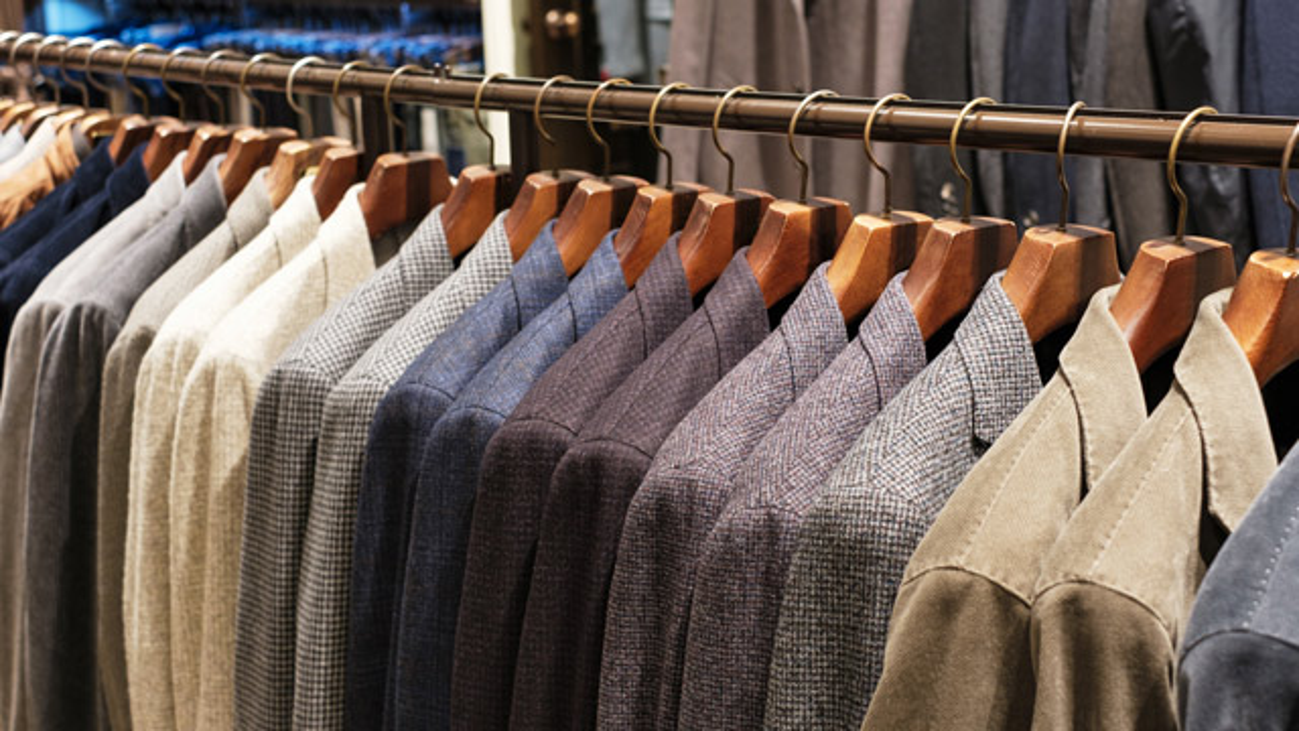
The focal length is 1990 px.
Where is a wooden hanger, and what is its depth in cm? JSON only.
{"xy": [1170, 277], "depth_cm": 102.8}
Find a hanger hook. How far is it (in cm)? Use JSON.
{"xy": [1174, 167], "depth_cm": 101.7}
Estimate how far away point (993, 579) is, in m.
0.907
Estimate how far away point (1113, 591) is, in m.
0.869
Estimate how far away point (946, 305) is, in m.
1.115
